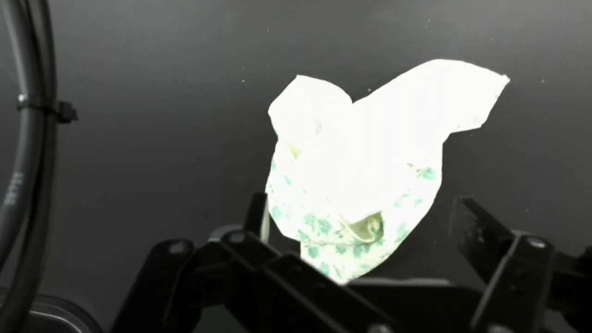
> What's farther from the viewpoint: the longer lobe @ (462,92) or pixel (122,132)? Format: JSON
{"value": "pixel (122,132)"}
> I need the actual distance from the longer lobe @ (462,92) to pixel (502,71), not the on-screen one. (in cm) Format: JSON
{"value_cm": 3.8}
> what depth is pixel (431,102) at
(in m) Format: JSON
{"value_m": 0.305}
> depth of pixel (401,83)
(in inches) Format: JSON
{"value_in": 12.2}
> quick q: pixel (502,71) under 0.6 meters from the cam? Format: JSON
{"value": true}
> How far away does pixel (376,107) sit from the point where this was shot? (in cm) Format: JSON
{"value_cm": 31.1}
